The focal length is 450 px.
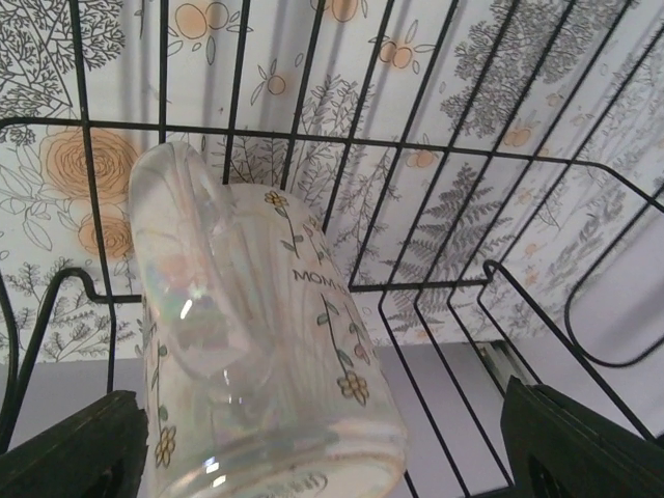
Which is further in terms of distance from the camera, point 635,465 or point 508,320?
point 508,320

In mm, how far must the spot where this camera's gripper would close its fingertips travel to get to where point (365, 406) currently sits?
38

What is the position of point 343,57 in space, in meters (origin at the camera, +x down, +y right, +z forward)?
(-0.084, 0.005, 0.196)

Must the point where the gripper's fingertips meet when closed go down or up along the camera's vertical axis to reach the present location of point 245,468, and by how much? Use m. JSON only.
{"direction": "down", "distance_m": 0.021}

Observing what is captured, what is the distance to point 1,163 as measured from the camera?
0.184m

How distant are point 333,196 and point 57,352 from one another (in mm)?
194

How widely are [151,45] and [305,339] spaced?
0.418ft

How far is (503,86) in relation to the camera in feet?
0.756

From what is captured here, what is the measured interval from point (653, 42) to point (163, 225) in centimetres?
26.6

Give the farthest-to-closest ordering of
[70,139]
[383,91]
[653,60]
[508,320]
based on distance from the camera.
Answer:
[508,320] > [653,60] > [383,91] > [70,139]

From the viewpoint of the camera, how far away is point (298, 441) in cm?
11.6

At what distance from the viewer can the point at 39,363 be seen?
0.275 meters

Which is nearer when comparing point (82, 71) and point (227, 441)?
point (227, 441)

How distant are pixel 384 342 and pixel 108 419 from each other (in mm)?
305

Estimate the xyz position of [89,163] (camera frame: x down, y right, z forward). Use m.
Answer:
(-0.037, -0.105, 0.190)

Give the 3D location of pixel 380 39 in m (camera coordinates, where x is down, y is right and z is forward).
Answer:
(-0.091, 0.021, 0.194)

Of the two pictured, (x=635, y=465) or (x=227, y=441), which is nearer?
(x=635, y=465)

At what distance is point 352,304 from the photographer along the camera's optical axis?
173 mm

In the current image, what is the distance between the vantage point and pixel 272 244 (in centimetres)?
16.8

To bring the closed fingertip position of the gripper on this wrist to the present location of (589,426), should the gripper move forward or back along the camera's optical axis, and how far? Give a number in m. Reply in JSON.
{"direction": "back", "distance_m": 0.022}

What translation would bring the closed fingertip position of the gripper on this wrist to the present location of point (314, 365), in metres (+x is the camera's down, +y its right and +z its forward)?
(0.000, -0.005, 0.037)

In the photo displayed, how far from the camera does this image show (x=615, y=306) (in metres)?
0.382

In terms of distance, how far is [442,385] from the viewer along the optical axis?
1.393ft

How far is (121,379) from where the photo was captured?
297 mm

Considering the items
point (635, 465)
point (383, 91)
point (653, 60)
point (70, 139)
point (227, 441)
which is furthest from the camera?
point (653, 60)

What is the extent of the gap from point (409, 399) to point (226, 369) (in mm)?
329

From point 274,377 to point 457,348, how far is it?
0.334 meters
